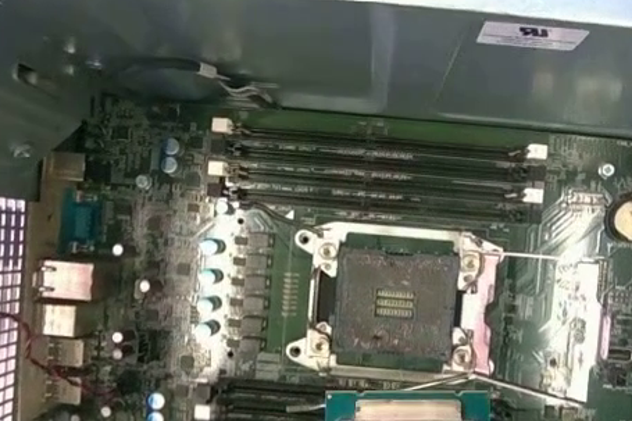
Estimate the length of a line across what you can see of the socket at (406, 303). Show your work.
True size ≈ 8.5 cm
Edges: (310, 296), (485, 310)
Apparent size = √((485 - 310)² + (310 - 296)²) = 176 px
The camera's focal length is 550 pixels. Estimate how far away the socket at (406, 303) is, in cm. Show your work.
Distance from the camera = focal length × true size / apparent size = 550 × 8.5 / 176 = 26.6 cm
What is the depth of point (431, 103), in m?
0.246
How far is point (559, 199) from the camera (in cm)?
27.5
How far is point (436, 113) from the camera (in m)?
0.261
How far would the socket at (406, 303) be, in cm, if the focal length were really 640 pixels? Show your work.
Distance from the camera = focal length × true size / apparent size = 640 × 8.5 / 176 = 30.9 cm
